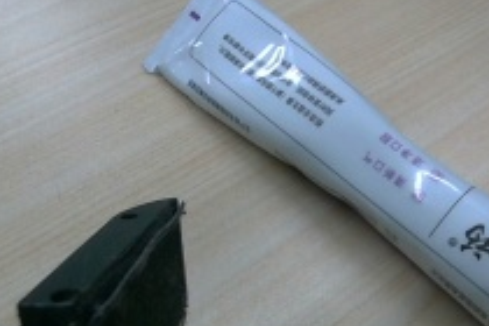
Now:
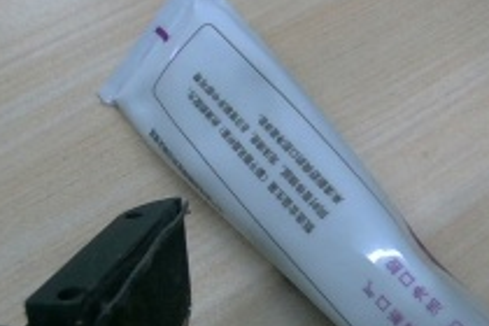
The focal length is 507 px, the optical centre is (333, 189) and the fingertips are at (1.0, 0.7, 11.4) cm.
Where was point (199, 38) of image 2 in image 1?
[226, 11]
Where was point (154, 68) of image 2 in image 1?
[190, 39]
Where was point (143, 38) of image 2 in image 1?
[180, 21]
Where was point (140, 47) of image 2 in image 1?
[178, 28]
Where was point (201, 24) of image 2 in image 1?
[227, 2]
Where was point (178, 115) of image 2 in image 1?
[210, 65]
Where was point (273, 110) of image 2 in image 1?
[288, 52]
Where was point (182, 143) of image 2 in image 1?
[215, 83]
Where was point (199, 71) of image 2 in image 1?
[227, 32]
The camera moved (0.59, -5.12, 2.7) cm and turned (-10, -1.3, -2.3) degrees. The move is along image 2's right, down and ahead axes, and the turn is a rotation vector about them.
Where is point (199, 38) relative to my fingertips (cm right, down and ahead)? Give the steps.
In image 1: (226, 11)
Lens distortion: small
Without the rotation = (226, 11) rotated by (10, 1.3, 2.3) degrees = (239, -99)
Disparity in y = -99 - 38 = -137 px
Pixels from centre = -99 - 189 = -288 px
Depth = (focal length * move down - pixels from centre * move ahead) / disparity = (507 * (-5.12) - (-288) * 2.7) / (-137) = (-2595.84 - (-777.6)) / (-137) = -1818.24 / (-137) = 13.3 cm
Right of the camera = (x - centre x) * depth / focal length = (199 - 333) * 13.3 / 507 = -3.5 cm
Down from the camera = (y - centre y) * depth / focal length = (38 - 189) * 13.3 / 507 = -4.0 cm
From the fingertips = (right, down, depth) - fingertips = (-3.5, -4.0, 13.3) - (1.0, 0.7, 11.4) = (-4.5, -4.7, 1.9) cm
Would closing now pinch that exact spot? no
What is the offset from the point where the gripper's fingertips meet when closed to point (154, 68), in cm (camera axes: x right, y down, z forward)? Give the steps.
In image 1: (190, 39)
Lens distortion: small
Without the rotation = (190, 39) rotated by (10, 1.3, 2.3) degrees = (201, -68)
Disparity in y = -68 - 68 = -136 px
Pixels from centre = -68 - 189 = -257 px
Depth = (focal length * move down - pixels from centre * move ahead) / disparity = (507 * (-5.12) - (-257) * 2.7) / (-136) = (-2595.84 - (-693.9)) / (-136) = -1901.94 / (-136) = 14.0 cm
Right of the camera = (x - centre x) * depth / focal length = (154 - 333) * 14.0 / 507 = -4.9 cm
Down from the camera = (y - centre y) * depth / focal length = (68 - 189) * 14.0 / 507 = -3.3 cm
From the fingertips = (right, down, depth) - fingertips = (-4.9, -3.3, 14.0) - (1.0, 0.7, 11.4) = (-5.9, -4.0, 2.6) cm
Would closing now pinch that exact spot? no
